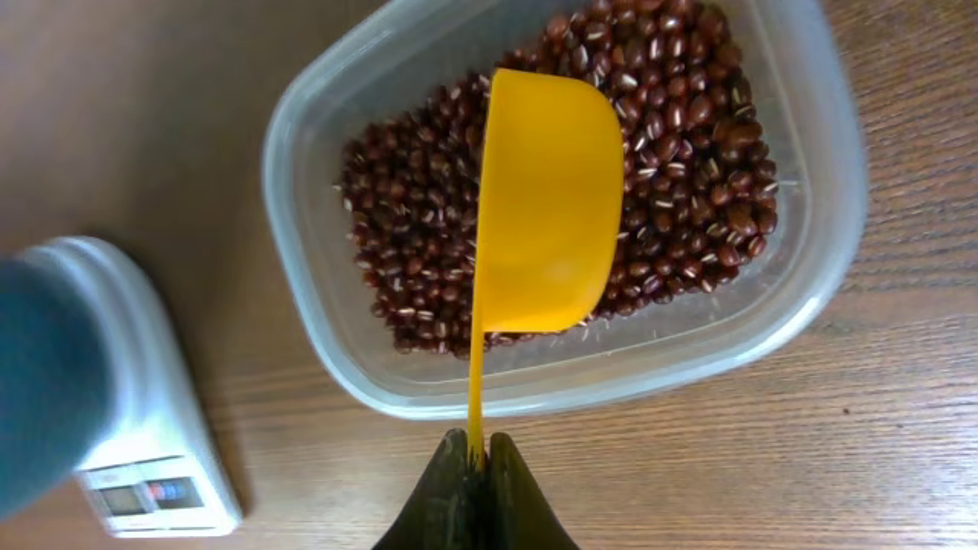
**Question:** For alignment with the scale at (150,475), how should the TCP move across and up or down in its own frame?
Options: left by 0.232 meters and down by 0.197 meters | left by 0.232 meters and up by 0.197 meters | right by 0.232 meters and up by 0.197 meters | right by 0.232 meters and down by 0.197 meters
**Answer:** left by 0.232 meters and down by 0.197 meters

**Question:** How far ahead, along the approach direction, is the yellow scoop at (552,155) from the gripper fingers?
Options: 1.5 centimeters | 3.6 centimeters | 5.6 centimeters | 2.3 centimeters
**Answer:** 3.6 centimeters

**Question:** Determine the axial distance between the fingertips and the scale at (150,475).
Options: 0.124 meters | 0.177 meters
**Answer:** 0.177 meters

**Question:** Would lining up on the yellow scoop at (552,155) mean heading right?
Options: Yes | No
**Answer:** Yes

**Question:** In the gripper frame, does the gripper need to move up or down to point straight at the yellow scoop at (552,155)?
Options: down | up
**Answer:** up

